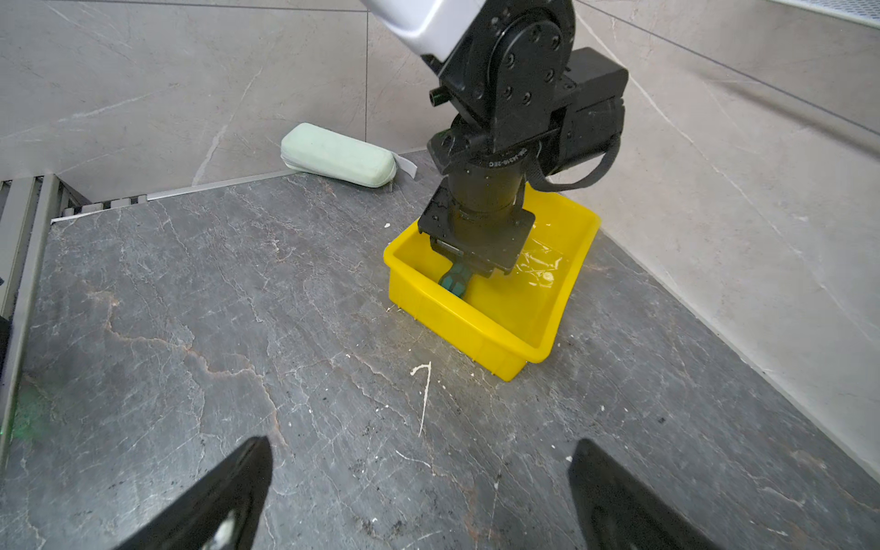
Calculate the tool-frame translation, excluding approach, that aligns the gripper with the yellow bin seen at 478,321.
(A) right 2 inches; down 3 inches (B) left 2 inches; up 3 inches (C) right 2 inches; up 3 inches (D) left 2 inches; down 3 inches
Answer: (A) right 2 inches; down 3 inches
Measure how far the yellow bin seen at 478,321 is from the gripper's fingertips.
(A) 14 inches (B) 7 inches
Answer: (B) 7 inches
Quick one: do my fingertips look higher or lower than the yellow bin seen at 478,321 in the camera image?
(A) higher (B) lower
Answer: (B) lower
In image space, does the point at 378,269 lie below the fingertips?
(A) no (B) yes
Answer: (A) no
